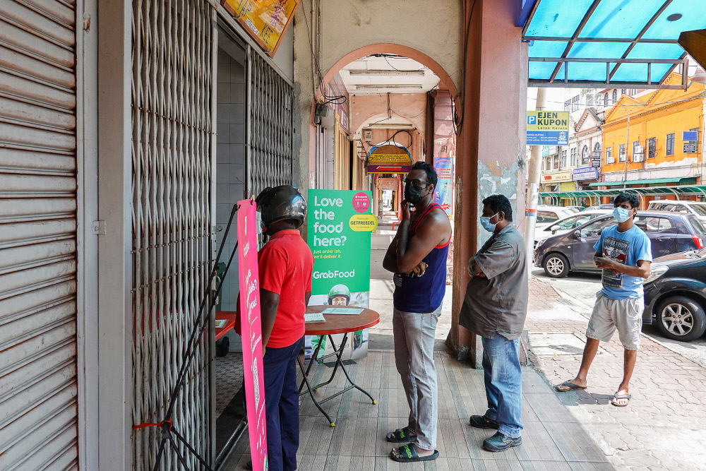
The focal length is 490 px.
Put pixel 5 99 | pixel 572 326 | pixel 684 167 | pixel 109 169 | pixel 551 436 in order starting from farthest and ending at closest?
1. pixel 684 167
2. pixel 572 326
3. pixel 551 436
4. pixel 109 169
5. pixel 5 99

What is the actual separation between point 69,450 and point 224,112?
4.39 metres

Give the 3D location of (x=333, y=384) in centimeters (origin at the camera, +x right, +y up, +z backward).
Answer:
(-20, -151, -491)

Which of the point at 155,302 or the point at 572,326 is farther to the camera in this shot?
the point at 572,326

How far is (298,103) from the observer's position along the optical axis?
585 cm

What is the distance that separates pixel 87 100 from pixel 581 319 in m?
7.87

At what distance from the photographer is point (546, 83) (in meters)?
6.17

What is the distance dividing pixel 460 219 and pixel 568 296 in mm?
5163

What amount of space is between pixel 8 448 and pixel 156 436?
1007 mm

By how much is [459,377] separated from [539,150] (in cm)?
560

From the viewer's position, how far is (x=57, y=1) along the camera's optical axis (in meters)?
1.90

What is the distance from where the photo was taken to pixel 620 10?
520 cm

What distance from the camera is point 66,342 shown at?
2012 mm

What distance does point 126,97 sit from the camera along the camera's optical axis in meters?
2.17

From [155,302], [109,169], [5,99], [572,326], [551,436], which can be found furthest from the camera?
[572,326]

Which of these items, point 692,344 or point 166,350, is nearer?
point 166,350

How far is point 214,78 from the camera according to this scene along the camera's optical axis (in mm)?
3332

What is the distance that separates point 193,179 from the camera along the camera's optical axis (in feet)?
9.90

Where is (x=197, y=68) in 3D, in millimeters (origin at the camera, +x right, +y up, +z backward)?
(-983, 1053, -3064)

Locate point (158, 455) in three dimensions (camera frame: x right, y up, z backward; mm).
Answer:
(-897, -1013, -2238)

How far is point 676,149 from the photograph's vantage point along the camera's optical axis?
90.9ft

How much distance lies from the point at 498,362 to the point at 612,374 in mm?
2506

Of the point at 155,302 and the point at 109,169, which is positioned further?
the point at 155,302
